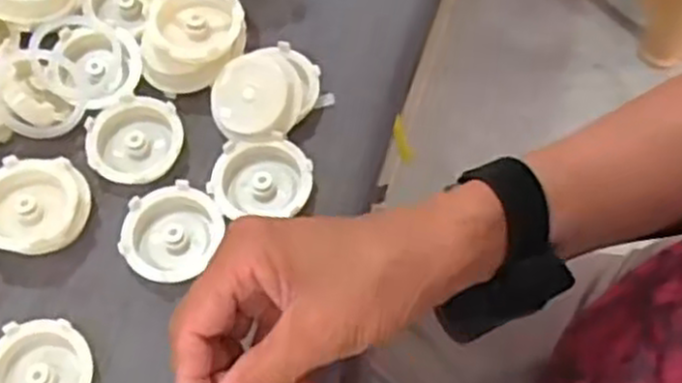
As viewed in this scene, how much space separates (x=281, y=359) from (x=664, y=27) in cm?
133.3

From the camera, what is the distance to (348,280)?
32.2 centimetres

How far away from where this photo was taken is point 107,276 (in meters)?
0.442

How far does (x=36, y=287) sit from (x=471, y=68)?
41.05 inches

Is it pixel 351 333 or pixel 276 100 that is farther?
pixel 276 100

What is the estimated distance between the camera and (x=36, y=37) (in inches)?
19.25

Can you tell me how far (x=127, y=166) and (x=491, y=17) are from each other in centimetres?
106.2

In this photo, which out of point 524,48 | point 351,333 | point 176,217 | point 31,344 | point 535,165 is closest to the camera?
point 351,333

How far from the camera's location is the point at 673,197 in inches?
14.67

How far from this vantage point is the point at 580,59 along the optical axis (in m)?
1.394

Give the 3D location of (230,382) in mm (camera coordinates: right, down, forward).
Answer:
(-47, 81, 327)

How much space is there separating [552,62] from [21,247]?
1.150 m

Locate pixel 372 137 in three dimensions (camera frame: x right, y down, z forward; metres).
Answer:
(0.020, -0.034, 0.493)

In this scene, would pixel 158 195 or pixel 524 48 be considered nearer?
pixel 158 195

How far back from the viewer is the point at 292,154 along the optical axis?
0.467 m

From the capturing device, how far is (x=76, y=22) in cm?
49.0

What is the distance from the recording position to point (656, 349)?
12.90 inches

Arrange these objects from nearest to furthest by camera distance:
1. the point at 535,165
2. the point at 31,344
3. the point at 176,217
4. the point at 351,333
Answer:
the point at 351,333, the point at 535,165, the point at 31,344, the point at 176,217

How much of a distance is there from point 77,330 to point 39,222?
7.0 cm

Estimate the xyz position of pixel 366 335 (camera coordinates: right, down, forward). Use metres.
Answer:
(0.010, 0.060, 0.325)

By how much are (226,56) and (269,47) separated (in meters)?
0.033

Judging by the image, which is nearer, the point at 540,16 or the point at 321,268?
the point at 321,268

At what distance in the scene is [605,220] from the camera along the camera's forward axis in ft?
1.206
